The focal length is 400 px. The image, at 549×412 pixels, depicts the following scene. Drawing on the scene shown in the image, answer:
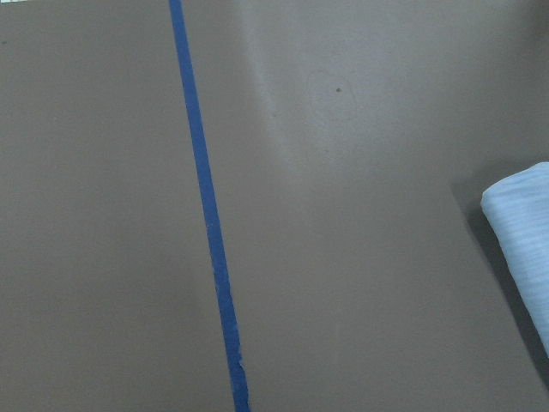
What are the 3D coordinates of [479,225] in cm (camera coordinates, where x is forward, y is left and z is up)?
(31.5, -16.1, -1.3)

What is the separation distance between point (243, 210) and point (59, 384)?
0.527 feet

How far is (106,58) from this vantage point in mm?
316

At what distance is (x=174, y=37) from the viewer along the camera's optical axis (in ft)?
1.081

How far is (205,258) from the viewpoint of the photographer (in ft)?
0.916

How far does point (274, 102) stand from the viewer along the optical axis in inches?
12.72

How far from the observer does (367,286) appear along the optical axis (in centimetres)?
28.8

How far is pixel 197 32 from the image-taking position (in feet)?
1.096

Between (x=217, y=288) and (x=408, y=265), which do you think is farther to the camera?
(x=408, y=265)

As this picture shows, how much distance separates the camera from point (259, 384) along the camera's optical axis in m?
0.260

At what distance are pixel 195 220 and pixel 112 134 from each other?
0.299ft

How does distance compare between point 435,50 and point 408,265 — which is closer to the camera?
point 408,265

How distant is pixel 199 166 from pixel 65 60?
0.137 meters

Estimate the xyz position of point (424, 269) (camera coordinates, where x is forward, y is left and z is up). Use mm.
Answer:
(297, -111, -46)

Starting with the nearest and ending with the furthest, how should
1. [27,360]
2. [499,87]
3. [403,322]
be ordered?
1. [27,360]
2. [403,322]
3. [499,87]

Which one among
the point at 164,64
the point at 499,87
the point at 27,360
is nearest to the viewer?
the point at 27,360

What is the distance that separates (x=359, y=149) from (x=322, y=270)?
103mm

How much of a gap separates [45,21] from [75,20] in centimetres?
2.3

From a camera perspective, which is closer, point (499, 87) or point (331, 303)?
point (331, 303)

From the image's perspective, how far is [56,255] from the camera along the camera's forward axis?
0.880 ft

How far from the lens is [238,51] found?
1.092ft

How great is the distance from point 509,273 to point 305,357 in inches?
6.78

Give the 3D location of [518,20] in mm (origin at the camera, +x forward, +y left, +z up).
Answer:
(383, -236, 182)
